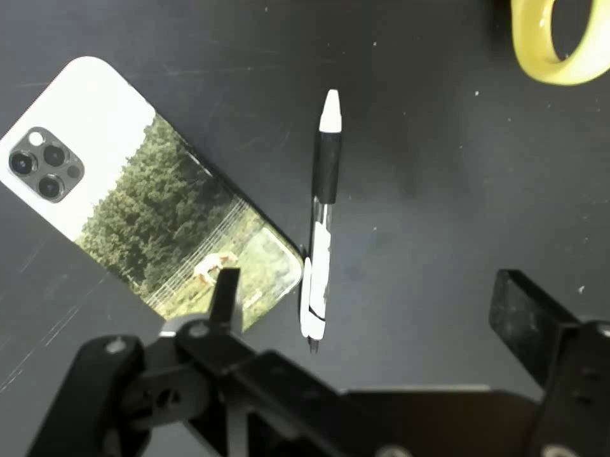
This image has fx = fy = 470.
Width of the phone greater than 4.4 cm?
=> Yes
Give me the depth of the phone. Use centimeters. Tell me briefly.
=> That's 22.4 cm.
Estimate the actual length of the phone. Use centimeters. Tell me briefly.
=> around 15.1 cm
